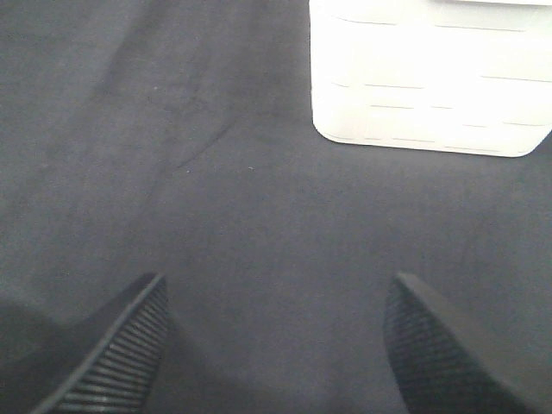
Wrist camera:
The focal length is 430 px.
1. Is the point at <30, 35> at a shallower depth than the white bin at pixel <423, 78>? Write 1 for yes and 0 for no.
0
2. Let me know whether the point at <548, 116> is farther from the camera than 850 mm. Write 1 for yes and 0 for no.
0
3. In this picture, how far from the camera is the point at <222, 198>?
Maybe 38.4 cm.
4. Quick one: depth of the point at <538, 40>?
I'd estimate 28.9 cm.
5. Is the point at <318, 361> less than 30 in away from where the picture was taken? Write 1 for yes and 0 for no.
1
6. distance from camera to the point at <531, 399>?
About 6.3 cm from the camera.
